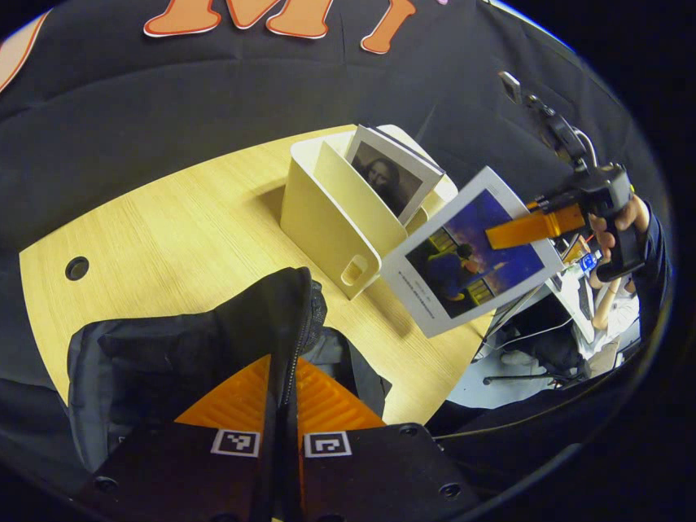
In this picture, how far from the camera is pixel (x=217, y=432)? Tell me briefly. 5.6 cm.
If you measured straight from pixel (x=232, y=89) to pixel (x=217, y=432) with a ruler, what would you get? Answer in a sentence. I get 57.3 cm.
How far off is pixel (x=354, y=245) from whoever took this picture? Answer in a sentence. It's roughly 35.8 cm from the lens.
Tell me which of pixel (x=120, y=93) and pixel (x=232, y=89) is more distant from the lens. Answer in a sentence. It would be pixel (x=232, y=89).
Tell me the distance between pixel (x=320, y=143) and pixel (x=354, y=245). Tell me briefly. approx 20.4 cm
How much further from the lens than pixel (x=320, y=143) is pixel (x=258, y=148)? Answer in a sentence. The gap is 20.7 cm.
